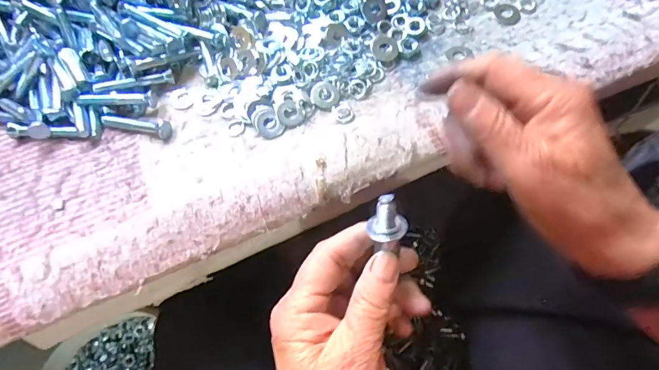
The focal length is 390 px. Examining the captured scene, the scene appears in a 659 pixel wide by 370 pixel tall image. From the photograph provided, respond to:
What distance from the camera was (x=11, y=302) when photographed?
0.807 feet

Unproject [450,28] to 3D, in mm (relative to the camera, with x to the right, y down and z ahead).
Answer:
(102, -131, 330)

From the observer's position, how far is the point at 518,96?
0.637 ft

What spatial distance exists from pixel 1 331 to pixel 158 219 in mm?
113

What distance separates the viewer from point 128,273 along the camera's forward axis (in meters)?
0.258

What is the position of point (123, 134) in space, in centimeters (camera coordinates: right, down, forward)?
(-16.0, -3.9, 30.6)

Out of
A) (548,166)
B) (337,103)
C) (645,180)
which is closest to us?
(548,166)

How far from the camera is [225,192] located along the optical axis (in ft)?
0.887

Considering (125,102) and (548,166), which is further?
(125,102)

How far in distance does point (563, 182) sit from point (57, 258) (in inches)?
11.65

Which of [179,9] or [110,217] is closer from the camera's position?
[110,217]

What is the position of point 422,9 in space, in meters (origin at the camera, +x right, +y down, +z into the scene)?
(0.079, -0.150, 0.337)

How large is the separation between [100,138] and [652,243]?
35.2cm

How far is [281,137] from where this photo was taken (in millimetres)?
295

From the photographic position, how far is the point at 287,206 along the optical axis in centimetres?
27.0

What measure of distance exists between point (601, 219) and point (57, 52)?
38.4cm

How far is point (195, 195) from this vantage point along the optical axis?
0.889 feet

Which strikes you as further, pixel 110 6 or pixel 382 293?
pixel 110 6

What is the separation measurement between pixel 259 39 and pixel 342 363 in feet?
0.819

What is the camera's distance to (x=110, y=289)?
0.256 metres

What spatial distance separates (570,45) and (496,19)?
0.200ft

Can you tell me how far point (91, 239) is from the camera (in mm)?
260

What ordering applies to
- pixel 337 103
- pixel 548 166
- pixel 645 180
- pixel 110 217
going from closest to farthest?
pixel 548 166 < pixel 645 180 < pixel 110 217 < pixel 337 103
